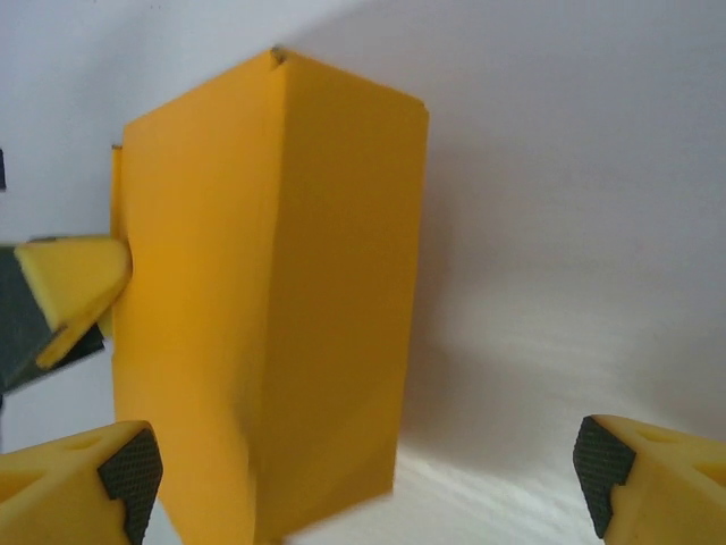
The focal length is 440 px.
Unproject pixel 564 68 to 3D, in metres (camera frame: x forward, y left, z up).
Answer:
(0.109, -0.049, 0.050)

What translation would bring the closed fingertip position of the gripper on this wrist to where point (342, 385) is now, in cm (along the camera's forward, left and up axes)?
(0.5, 0.6, 1.0)

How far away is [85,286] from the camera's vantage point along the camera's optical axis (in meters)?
0.17

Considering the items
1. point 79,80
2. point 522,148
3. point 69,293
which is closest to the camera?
point 522,148

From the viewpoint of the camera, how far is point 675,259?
0.315 feet

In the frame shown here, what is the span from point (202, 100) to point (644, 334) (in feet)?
0.40

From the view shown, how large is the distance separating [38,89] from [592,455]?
470 millimetres

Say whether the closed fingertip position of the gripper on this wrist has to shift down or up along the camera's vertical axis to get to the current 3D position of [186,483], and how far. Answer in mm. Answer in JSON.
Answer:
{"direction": "down", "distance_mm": 25}

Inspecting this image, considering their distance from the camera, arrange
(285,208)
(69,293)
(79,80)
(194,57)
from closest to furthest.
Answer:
(285,208), (69,293), (194,57), (79,80)

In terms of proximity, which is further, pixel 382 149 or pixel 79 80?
pixel 79 80

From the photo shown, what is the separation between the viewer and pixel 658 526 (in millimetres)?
69

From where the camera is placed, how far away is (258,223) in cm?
9.1

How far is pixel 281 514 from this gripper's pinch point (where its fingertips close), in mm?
26

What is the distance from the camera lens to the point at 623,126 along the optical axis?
0.10 meters

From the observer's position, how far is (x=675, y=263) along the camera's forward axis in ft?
0.32

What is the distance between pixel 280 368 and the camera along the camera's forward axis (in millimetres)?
90

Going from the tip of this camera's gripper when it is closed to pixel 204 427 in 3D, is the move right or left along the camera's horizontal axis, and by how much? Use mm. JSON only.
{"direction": "left", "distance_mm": 43}

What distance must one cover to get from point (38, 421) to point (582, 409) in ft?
1.59

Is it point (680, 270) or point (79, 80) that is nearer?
point (680, 270)

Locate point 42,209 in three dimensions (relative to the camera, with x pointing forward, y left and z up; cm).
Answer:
(37.6, 27.7, 5.4)

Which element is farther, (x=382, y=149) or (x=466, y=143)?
(x=466, y=143)

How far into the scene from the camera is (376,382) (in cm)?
10.4

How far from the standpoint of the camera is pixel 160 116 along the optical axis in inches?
5.56

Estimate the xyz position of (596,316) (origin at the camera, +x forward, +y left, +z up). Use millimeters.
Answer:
(106, -56, -11)

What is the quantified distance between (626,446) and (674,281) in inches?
1.62

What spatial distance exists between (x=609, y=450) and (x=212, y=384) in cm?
8.8

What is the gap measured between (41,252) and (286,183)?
0.13 metres
